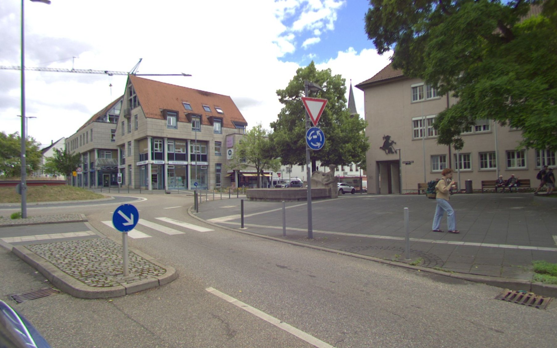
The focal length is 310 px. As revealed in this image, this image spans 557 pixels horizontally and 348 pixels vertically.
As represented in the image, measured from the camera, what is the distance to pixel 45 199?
1917cm

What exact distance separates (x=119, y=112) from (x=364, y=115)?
44963 millimetres

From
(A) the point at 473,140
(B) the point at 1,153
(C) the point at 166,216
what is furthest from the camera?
(A) the point at 473,140

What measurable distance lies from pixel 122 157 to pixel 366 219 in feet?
156

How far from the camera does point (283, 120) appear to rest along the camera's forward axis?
2910 centimetres

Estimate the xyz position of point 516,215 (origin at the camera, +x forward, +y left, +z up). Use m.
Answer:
(10.61, -7.92, -1.34)

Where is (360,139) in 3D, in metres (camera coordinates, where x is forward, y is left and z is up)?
(27.27, -7.12, 2.95)

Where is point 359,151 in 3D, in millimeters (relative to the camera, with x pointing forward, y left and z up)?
(26369, -6845, 1879)

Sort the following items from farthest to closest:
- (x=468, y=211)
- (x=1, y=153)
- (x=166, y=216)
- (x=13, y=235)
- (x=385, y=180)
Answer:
(x=385, y=180) → (x=1, y=153) → (x=166, y=216) → (x=468, y=211) → (x=13, y=235)

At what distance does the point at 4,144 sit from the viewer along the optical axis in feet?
69.7

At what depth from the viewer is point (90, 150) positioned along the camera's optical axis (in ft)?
171

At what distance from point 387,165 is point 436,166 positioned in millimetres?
5010

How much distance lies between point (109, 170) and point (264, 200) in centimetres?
4429

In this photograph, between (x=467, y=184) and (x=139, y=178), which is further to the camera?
(x=139, y=178)

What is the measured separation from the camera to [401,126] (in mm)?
31676

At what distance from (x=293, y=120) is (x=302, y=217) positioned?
1653 cm

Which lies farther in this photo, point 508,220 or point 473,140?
point 473,140

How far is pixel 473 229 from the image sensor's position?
329 inches

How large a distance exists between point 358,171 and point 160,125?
3694cm

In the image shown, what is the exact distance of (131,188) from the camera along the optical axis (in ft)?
144

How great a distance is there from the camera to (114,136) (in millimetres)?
53096

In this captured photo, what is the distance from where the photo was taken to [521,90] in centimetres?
993

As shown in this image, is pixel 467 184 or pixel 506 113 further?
pixel 467 184
